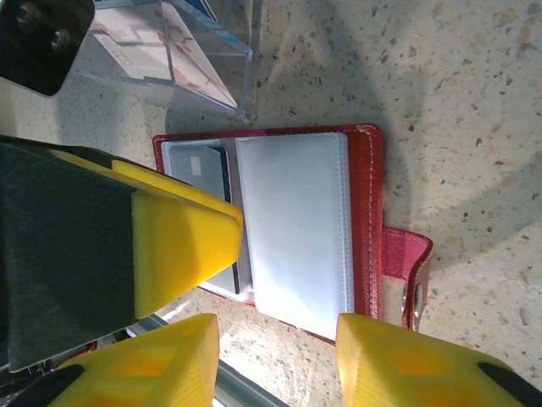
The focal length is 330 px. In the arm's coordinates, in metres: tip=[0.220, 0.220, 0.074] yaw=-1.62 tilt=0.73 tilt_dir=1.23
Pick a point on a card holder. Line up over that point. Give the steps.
Card holder: pixel (296, 230)
Going straight down, the gripper lands at: (369, 263)
Offset right in the image ~ -0.035 m
Offset up in the image ~ 0.007 m
Image right, in the arm's axes = (cos(yaw), sin(yaw)) = (cos(-1.62), sin(-1.62)) = (-0.049, -0.999)
Image up, in the arm's axes = (-sin(yaw), cos(yaw)) = (0.999, -0.049)
Move = offset right * image right + offset up * image up = -0.035 * (-0.049, -0.999) + 0.007 * (0.999, -0.049) = (0.009, 0.035) m
Goal = tip + move = (0.220, 0.220) + (0.009, 0.035) = (0.229, 0.255) m
Length of the move = sqrt(0.009**2 + 0.035**2) = 0.036 m
Lined up before moving (within 0.02 m)? 0.036 >= 0.02, so no
